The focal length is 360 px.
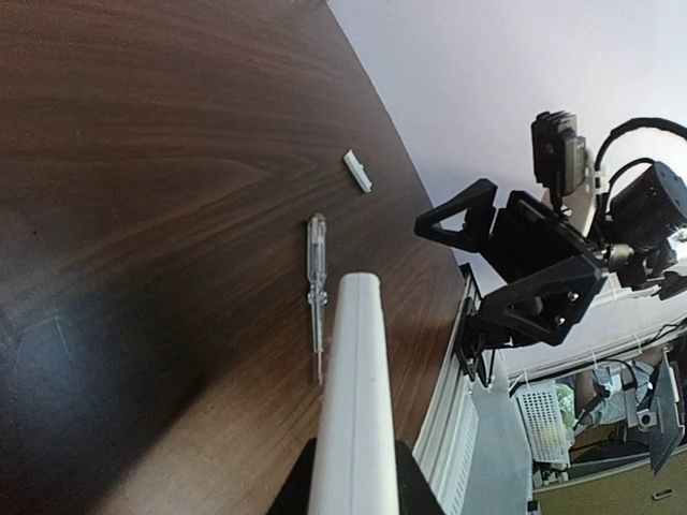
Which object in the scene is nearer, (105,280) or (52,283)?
(52,283)

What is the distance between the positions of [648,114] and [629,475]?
9.685 feet

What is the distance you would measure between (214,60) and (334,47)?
0.38m

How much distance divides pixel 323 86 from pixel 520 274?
1.098ft

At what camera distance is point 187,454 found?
0.13m

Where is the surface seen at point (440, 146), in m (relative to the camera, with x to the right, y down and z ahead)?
(0.180, -0.250, 0.701)

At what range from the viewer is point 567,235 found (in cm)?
22.3

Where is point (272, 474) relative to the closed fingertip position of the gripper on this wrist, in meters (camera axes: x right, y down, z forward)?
(-0.044, 0.056, 0.072)

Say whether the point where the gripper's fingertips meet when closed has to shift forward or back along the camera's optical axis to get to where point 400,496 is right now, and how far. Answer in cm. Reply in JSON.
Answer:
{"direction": "back", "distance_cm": 2.9}

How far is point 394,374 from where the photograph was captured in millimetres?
318

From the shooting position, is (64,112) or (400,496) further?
(64,112)

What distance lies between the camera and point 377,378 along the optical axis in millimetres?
86

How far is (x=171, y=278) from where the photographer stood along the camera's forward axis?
16.0 centimetres

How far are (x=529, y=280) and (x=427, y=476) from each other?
0.22 m

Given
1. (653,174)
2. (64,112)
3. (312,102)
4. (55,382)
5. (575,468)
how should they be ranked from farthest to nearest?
1. (575,468)
2. (312,102)
3. (653,174)
4. (64,112)
5. (55,382)

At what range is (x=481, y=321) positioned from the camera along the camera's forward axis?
54.8 cm

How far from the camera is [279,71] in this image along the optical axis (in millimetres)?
335

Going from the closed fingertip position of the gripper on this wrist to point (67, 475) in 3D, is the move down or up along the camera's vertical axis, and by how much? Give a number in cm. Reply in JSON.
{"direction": "down", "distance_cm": 2.1}

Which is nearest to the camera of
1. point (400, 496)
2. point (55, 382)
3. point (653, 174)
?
point (400, 496)

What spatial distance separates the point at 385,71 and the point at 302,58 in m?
0.36

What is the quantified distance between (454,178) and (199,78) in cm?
58.5

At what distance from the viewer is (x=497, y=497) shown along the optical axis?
18.05 inches

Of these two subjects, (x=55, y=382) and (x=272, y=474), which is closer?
(x=55, y=382)

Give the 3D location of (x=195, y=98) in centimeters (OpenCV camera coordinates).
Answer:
(-10.8, -11.7, 21.4)

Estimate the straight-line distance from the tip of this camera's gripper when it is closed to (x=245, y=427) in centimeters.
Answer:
9.5

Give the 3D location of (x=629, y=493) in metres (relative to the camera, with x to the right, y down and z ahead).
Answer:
(2.145, 1.744, 1.851)

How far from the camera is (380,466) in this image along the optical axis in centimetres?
6.1
